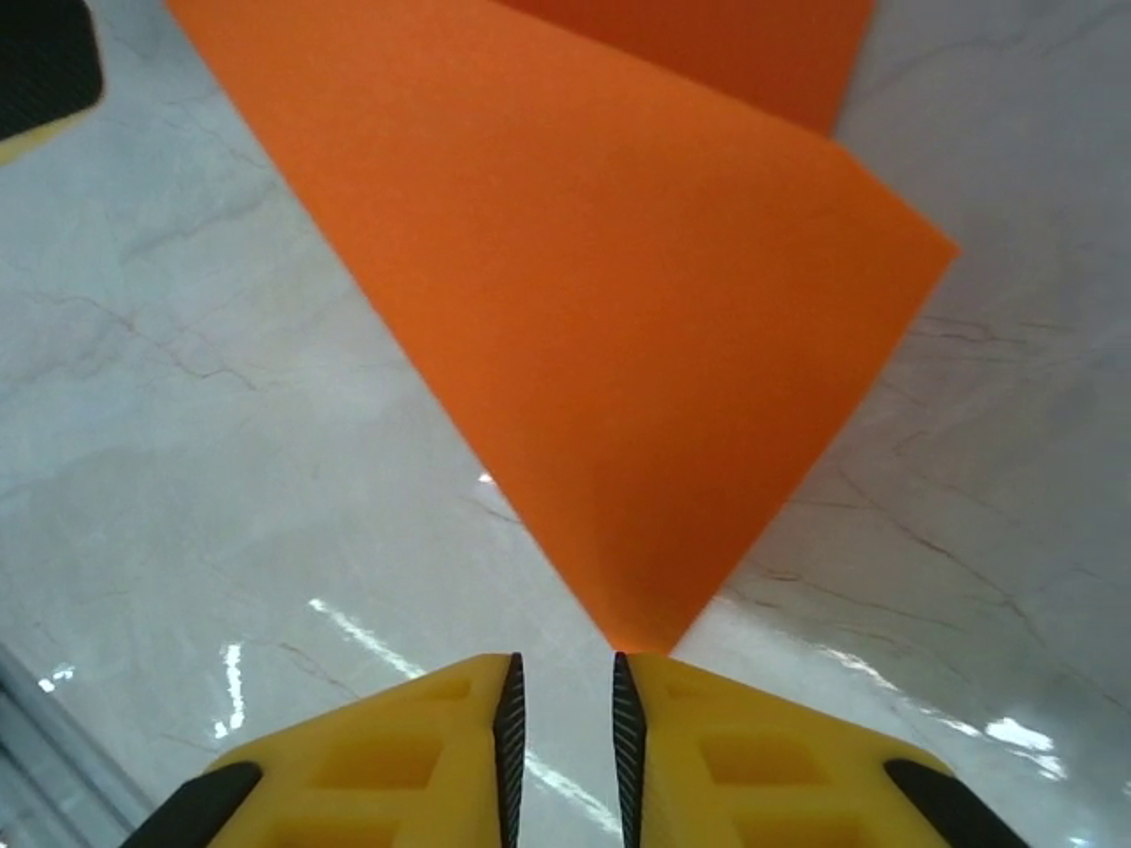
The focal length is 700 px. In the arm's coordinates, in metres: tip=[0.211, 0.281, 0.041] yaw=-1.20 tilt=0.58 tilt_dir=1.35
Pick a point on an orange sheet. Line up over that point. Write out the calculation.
Orange sheet: pixel (645, 283)
Going straight down, the gripper lands at: (654, 605)
Gap right in the picture ≈ -0.001 m
Gap up in the picture ≈ 0.054 m
Picture right, in the arm's axes = (cos(yaw), sin(yaw)) = (cos(-1.20), sin(-1.20)) = (0.362, -0.932)
Picture up, in the arm's axes = (-sin(yaw), cos(yaw)) = (0.932, 0.362)
Move = gap right × picture right + gap up × picture up = -0.001 × (0.362, -0.932) + 0.054 × (0.932, 0.362) = (0.050, 0.020) m
Target = tip + move = (0.211, 0.281) + (0.050, 0.020) = (0.261, 0.301) m
Length of the move = √(0.050² + 0.020²) = 0.054 m
Lined up to begin with (within 0.02 m)? 0.054 ≥ 0.02, so no
